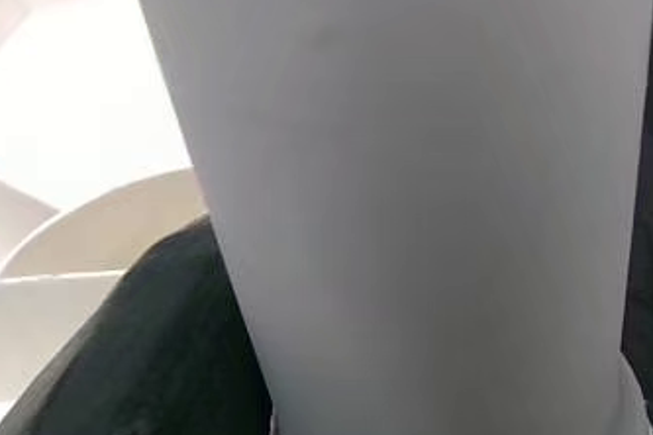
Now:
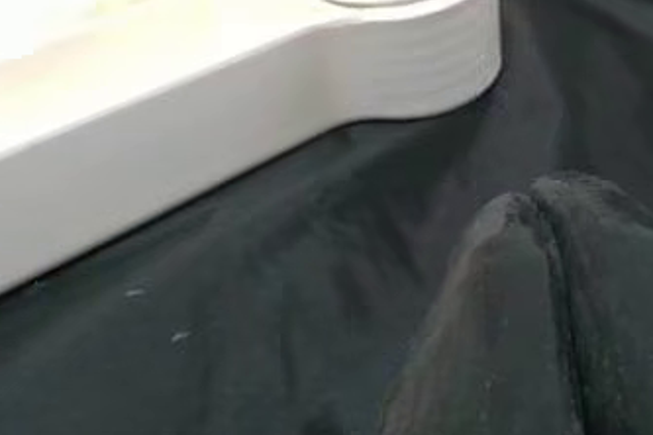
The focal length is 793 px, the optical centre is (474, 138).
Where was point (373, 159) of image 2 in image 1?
hidden
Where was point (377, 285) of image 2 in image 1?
hidden
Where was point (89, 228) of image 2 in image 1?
hidden
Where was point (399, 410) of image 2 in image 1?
on the gripper
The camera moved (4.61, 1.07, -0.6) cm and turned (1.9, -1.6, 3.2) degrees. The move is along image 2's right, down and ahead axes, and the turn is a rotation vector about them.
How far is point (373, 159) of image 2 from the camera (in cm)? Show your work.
In image 1: hidden, so can't triangulate
Depth by eye ≈ 21.8 cm
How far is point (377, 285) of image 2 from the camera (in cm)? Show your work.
In image 1: hidden, so can't triangulate
Depth by eye ≈ 18.2 cm
